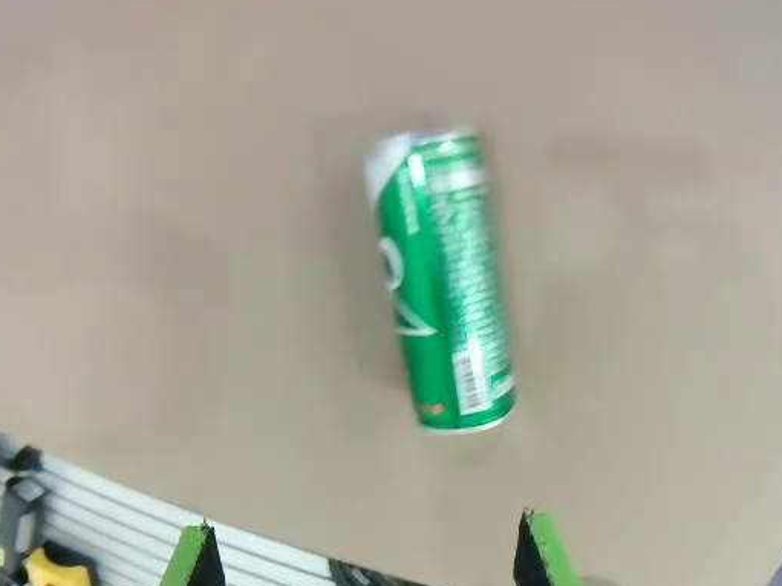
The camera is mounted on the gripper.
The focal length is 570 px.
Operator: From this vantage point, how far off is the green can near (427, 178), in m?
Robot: Approximately 0.215 meters.
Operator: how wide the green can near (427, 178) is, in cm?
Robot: Approximately 4.8 centimeters.
